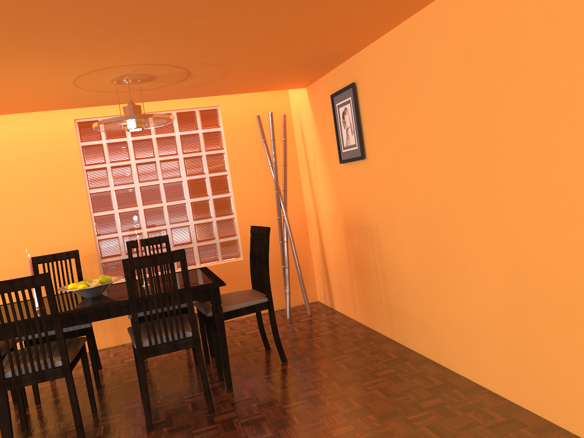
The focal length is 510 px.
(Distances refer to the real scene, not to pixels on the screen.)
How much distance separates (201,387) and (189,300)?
651 millimetres

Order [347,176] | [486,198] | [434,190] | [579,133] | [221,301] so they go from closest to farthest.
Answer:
[579,133] → [486,198] → [434,190] → [221,301] → [347,176]

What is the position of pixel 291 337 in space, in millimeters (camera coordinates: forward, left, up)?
(3403, 6, -800)

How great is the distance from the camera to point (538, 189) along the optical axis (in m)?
1.78

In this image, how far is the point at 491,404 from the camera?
6.91 feet

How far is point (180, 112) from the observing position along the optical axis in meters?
3.94

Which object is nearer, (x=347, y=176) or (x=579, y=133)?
(x=579, y=133)

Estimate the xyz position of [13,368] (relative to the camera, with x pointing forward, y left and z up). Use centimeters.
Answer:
(218, 120, -64)

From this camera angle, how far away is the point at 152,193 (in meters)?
3.90

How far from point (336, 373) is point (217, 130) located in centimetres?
220

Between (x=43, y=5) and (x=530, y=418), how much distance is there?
90.0 inches

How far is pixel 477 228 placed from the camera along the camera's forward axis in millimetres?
2144

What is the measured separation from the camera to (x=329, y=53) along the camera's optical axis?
111 inches

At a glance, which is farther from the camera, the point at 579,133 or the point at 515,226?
the point at 515,226

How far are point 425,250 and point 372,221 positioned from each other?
580 millimetres

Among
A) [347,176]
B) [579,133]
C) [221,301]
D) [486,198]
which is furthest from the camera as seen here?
[347,176]

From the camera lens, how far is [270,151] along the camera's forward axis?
4.15m

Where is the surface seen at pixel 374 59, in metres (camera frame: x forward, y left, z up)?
(2.74, -0.45, 0.87)

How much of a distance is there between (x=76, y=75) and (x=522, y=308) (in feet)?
7.58

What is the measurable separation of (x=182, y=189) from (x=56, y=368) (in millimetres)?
1961

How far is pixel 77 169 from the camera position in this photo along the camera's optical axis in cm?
372

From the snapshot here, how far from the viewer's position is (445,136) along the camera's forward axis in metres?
2.25

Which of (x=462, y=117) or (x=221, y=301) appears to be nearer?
(x=462, y=117)
